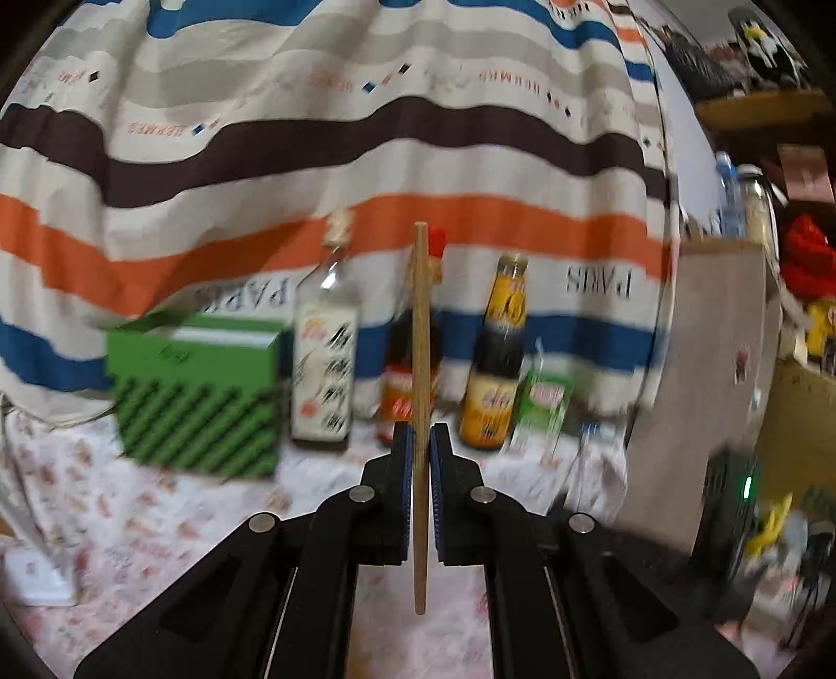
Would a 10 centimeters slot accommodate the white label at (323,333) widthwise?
yes
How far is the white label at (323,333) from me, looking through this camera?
30 centimeters
